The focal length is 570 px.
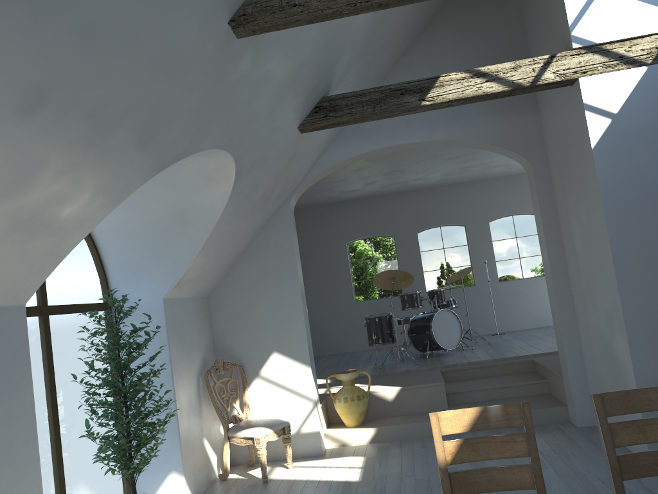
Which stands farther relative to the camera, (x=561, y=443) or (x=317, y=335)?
(x=317, y=335)

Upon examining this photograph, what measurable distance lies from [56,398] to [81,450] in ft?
1.72

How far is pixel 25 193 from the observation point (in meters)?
2.57

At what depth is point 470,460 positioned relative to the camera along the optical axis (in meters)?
2.65

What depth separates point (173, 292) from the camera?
5177 mm

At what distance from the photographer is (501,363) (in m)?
7.34

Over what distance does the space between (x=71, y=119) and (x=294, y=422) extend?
434 centimetres

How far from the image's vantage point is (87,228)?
3.20 meters

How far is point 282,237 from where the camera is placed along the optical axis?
6.17 meters

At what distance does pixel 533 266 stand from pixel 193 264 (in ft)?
25.3

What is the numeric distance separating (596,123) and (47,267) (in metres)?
4.13

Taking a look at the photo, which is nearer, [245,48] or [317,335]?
[245,48]

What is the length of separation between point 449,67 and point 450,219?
5276 mm

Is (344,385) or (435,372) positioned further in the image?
(435,372)

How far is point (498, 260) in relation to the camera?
10965mm

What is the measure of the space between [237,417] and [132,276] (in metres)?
1.80

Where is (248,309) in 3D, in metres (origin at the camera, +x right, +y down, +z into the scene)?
(-0.87, 0.68, 6.16)

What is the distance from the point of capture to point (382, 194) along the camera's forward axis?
11115mm

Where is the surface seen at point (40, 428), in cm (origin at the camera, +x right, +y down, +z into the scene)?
(-201, 126, 397)

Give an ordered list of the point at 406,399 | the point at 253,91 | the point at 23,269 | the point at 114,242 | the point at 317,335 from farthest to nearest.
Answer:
the point at 317,335, the point at 406,399, the point at 114,242, the point at 253,91, the point at 23,269

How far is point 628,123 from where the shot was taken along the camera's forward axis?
15.0 ft

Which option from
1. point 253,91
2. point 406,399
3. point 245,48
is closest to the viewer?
point 245,48

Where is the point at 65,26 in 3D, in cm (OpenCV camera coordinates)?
(-98, -82, 212)
